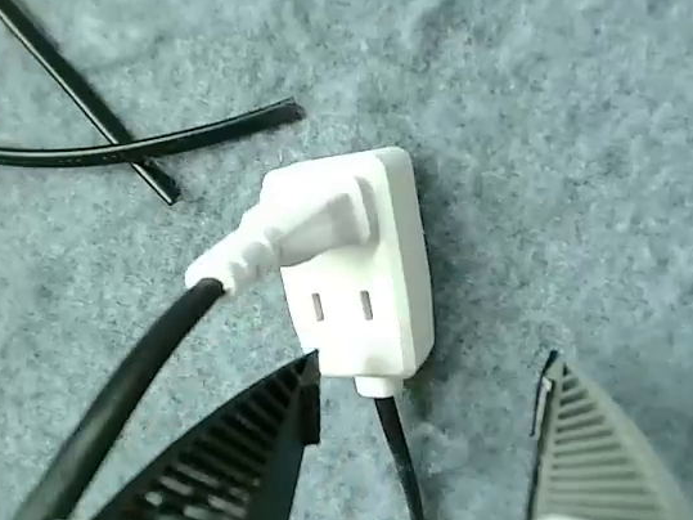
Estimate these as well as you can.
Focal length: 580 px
Q: How far is the white angled plug near 306,218 from where the picture was taken? Reply in plain English.
A: Estimated at 10.7 centimeters.
Q: How far off is the white outlet socket near 358,288 from whoever took this picture? Reply in plain English.
A: Looks like 12.9 centimeters.
Q: Next, the distance between the spot at 549,139 and the white outlet socket near 358,288. Reply in plain English.
A: Around 5.4 centimeters, point to point.
Q: How far from the camera would you say the spot at 580,471 is? Reply in plain English.
A: 8.7 centimeters from the camera.
